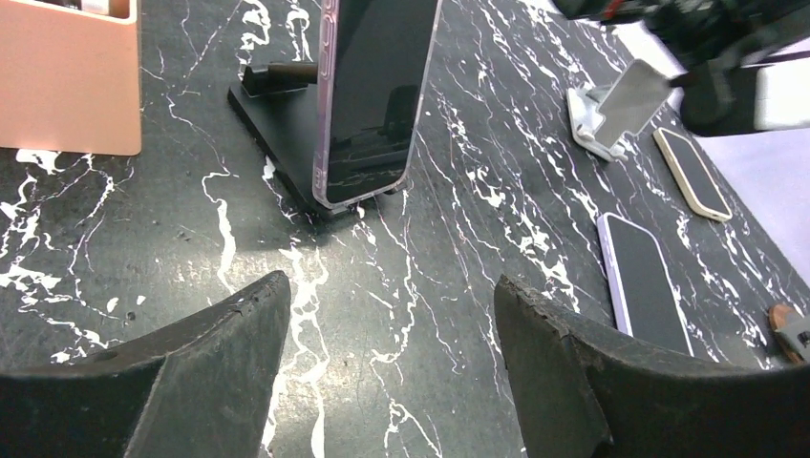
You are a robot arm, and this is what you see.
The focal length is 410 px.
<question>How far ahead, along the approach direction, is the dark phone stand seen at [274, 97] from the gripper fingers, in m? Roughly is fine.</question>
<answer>It's 0.19 m.</answer>
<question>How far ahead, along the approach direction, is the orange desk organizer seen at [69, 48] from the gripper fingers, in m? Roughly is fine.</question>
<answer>It's 0.09 m.</answer>
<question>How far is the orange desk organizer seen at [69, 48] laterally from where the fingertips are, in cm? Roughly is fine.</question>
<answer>14 cm to the left, approximately.</answer>
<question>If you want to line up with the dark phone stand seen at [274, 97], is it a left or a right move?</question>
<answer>Left, no doubt.</answer>
